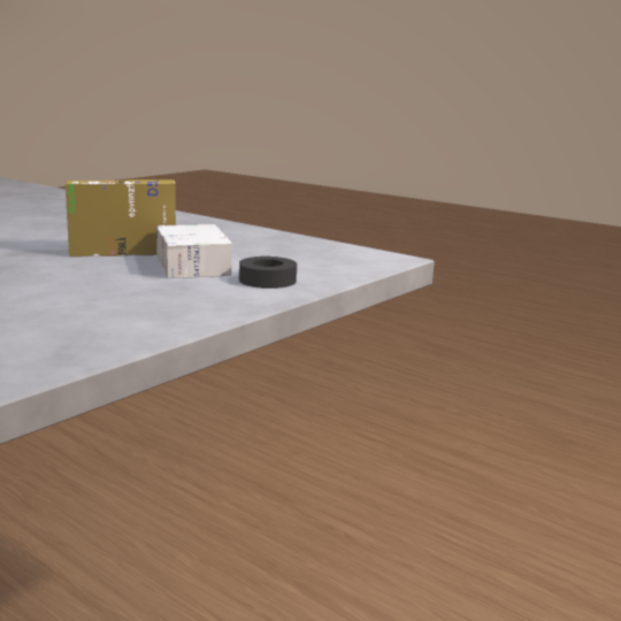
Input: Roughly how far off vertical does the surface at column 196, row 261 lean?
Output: 0 deg
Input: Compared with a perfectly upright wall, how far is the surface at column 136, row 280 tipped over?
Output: 90 deg
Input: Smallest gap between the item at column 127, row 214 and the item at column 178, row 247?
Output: 0.005 m
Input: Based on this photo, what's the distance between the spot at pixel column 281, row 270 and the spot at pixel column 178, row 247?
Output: 0.110 m
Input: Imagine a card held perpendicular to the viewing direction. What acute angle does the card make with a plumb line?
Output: 17 deg
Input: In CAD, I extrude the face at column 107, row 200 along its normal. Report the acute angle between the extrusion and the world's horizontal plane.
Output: 0 deg
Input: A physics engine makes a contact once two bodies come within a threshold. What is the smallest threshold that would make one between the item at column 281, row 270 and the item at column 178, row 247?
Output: 0.011 m
